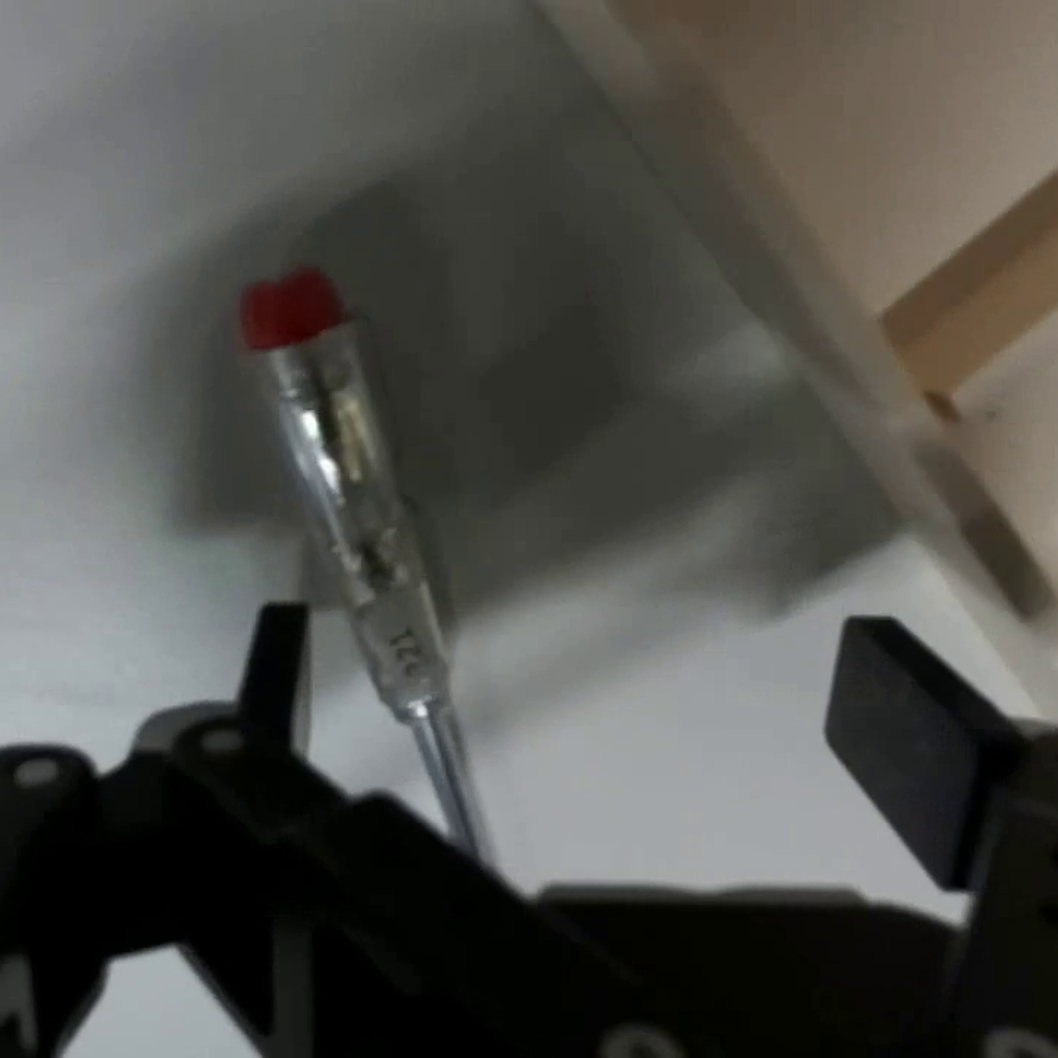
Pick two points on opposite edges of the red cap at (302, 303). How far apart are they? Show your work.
True span ≈ 1.5 cm
Endpoints: (243, 326), (336, 291)
Apparent span = √((336 − 243)² + (326 − 291)²) = 99 px
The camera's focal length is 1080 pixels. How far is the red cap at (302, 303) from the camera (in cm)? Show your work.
Depth = focal length × true span ÷ apparent span = 1080 × 1.5 ÷ 99 = 16.4 cm
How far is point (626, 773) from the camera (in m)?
0.199
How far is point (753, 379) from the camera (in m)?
0.176
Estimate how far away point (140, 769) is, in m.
0.121
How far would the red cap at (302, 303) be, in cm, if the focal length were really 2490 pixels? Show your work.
Depth = focal length × true span ÷ apparent span = 2490 × 1.5 ÷ 99 = 37.7 cm
